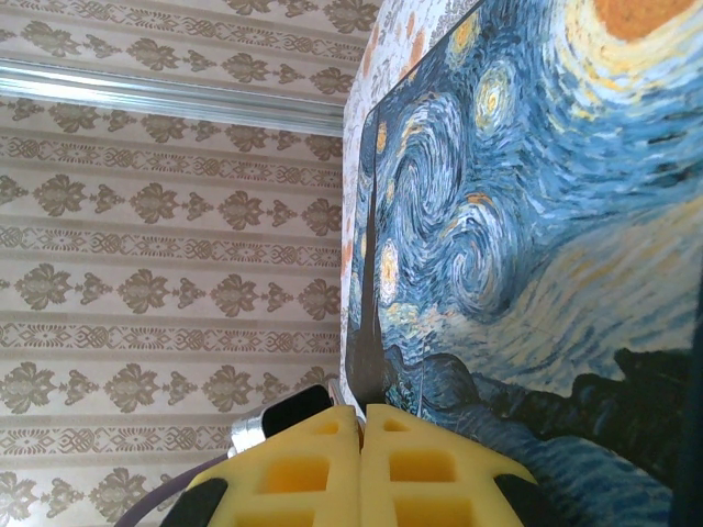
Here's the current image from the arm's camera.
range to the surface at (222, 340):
66 cm
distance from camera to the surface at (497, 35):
9 cm
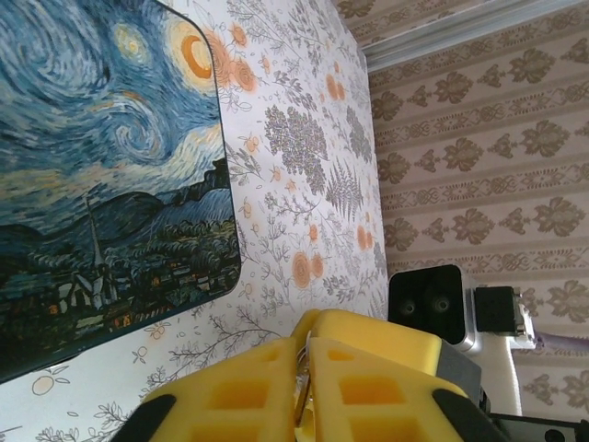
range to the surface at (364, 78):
73 cm
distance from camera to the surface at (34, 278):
10 cm
